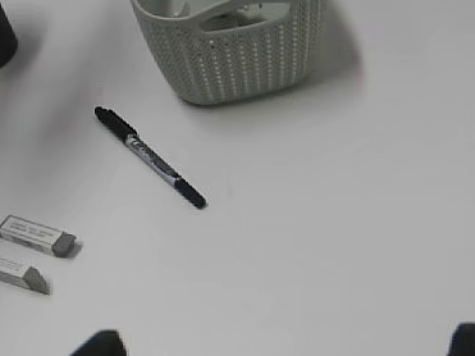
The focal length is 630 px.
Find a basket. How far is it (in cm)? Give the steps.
Pixel: (232, 27)
Endpoints: (142, 32), (323, 32)
Size in the image = 323 - 142 = 181 px
True size ≈ 13.9 cm
Distance from the camera = focal length * true size / size in the image = 630 * 13.9 / 181 = 48.4 cm
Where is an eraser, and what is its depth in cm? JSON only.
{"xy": [44, 238], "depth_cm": 42.8}
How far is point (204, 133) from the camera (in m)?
0.50
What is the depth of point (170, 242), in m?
0.43
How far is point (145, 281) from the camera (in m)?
0.41
